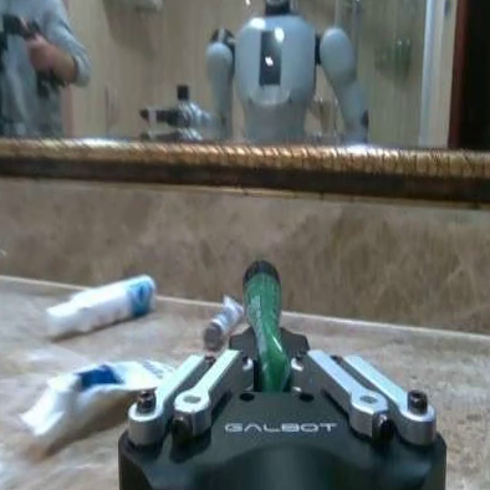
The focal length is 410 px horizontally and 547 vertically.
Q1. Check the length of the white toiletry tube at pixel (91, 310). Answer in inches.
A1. 5.4 inches

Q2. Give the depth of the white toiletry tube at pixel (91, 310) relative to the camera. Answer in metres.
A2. 0.503 metres

